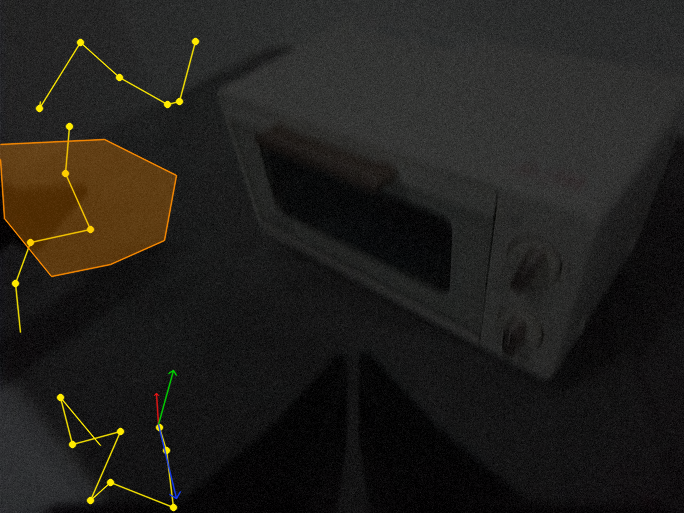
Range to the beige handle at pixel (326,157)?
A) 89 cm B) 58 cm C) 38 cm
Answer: C)
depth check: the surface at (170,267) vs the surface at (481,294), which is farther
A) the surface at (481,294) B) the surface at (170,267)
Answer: B)
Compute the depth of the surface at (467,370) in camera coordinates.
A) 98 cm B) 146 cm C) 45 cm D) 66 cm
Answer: C)
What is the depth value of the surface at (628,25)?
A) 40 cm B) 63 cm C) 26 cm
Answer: B)
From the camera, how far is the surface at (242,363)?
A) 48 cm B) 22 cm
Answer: A)
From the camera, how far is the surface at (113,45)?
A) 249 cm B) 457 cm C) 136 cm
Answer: C)
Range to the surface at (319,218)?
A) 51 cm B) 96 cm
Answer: A)
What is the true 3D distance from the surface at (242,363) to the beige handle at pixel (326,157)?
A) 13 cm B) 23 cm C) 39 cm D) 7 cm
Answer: B)
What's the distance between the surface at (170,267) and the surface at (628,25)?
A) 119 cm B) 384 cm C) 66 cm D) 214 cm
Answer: C)
